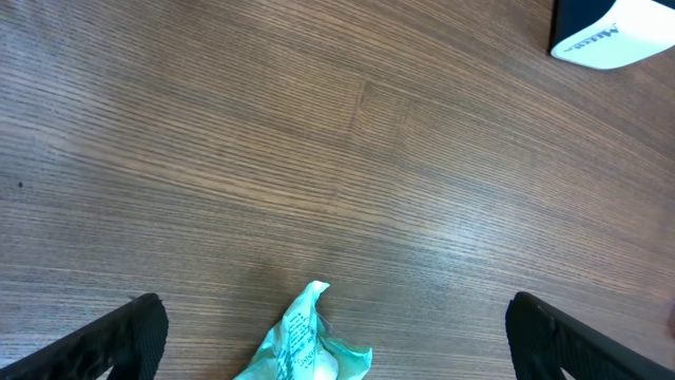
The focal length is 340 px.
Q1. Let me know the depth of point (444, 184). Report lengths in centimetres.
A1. 26.1 cm

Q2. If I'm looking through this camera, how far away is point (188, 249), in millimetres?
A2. 201 mm

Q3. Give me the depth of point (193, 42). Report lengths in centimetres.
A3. 19.5 cm

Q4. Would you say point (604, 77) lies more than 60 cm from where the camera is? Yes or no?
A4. No

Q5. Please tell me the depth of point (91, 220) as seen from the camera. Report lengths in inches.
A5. 7.2 in

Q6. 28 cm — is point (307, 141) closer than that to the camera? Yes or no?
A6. Yes

